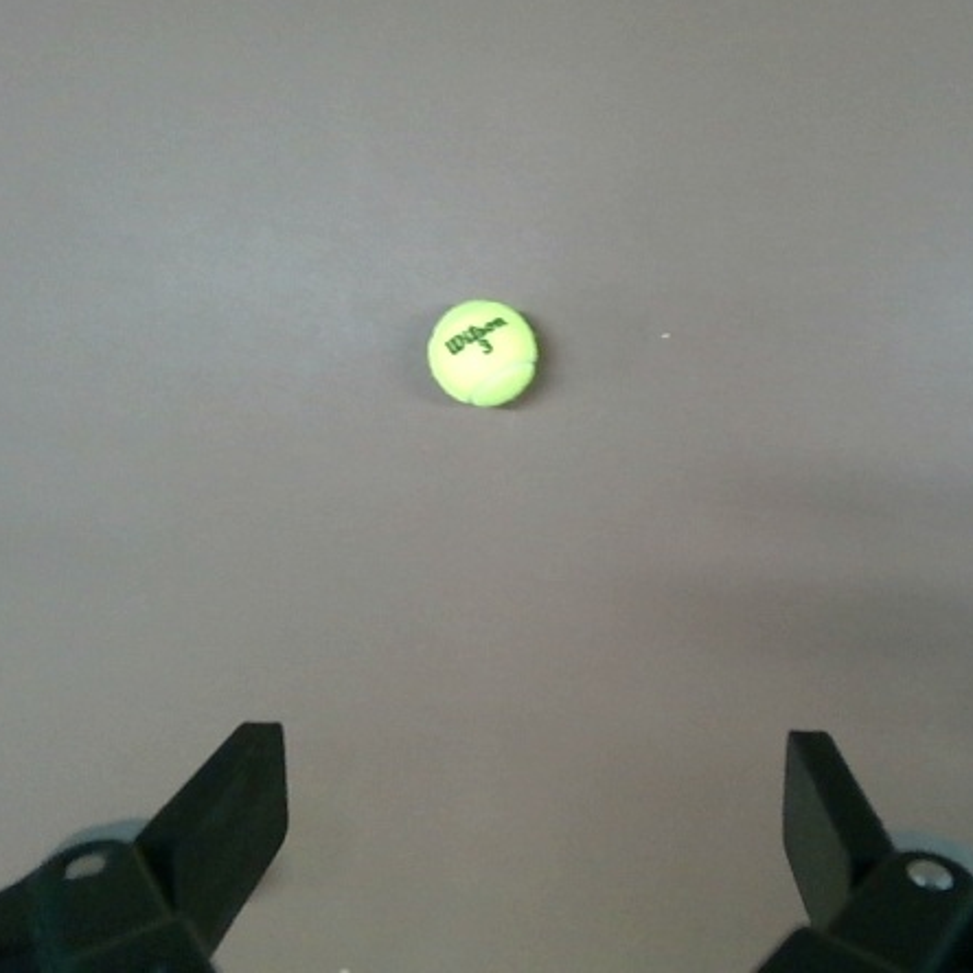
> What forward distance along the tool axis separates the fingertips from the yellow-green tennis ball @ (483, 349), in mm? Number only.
372
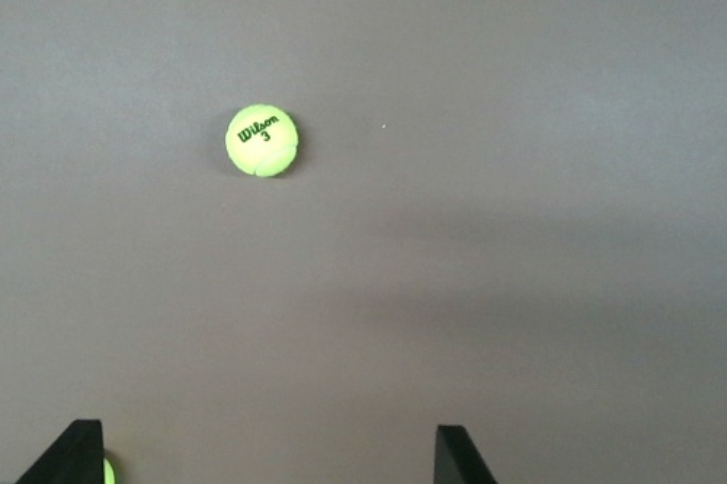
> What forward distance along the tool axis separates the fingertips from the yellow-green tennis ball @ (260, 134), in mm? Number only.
365
